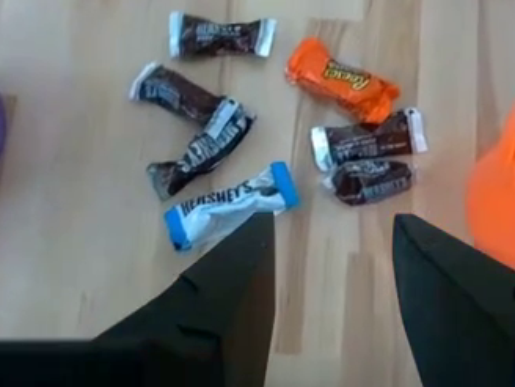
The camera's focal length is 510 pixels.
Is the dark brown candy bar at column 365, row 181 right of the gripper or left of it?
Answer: right
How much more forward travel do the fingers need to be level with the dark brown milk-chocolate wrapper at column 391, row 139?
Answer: about 24.1 cm
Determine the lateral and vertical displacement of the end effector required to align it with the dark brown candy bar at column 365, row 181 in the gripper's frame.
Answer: 3.9 cm to the right, then 8.2 cm down
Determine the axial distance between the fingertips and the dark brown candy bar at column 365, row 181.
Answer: about 21.5 cm
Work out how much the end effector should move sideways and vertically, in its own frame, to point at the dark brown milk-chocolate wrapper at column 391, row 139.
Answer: 6.0 cm to the right, then 6.1 cm down
